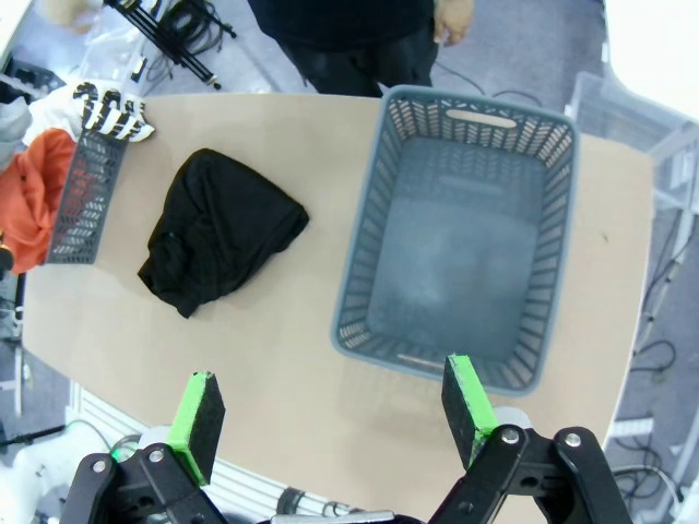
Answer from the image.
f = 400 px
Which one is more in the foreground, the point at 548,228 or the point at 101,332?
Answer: point at 548,228
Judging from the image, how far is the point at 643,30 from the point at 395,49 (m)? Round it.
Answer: 0.47
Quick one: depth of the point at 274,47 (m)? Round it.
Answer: 1.58
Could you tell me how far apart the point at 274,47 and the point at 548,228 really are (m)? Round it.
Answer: 1.61
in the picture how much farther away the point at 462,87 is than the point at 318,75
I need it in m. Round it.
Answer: 0.60
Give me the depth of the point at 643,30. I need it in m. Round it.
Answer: 0.44
